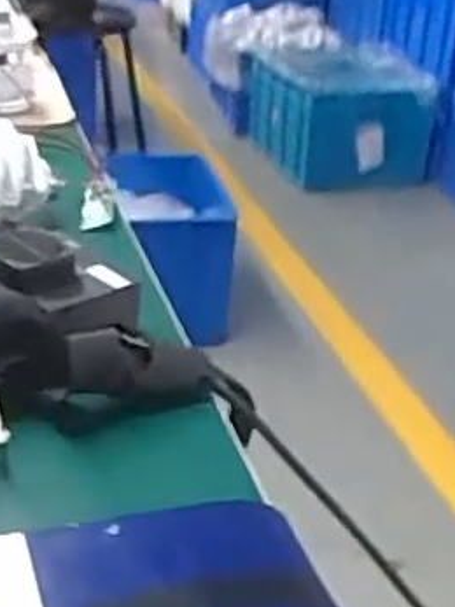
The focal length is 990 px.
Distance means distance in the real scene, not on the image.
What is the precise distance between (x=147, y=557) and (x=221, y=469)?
100 mm

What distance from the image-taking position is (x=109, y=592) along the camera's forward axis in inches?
13.53

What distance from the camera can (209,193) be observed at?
2.373 metres

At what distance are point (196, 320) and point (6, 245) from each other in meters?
1.678

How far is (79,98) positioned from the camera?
2.617 meters

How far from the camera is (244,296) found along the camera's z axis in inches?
88.66

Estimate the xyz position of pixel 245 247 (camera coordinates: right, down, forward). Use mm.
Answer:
(41, -125, 2255)

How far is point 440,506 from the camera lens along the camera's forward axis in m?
1.786

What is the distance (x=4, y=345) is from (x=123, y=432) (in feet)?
0.221

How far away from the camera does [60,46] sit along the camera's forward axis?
7.644 ft

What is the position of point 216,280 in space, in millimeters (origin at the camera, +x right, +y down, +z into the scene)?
(-26, -49, 2209)

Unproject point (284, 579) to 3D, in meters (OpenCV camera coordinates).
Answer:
(0.021, 0.101, 0.355)

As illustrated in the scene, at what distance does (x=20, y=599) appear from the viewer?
0.340 m

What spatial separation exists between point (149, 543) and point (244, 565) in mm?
37

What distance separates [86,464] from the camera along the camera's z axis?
434mm

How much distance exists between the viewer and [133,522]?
37.8 cm

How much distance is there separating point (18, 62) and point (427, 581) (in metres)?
1.106
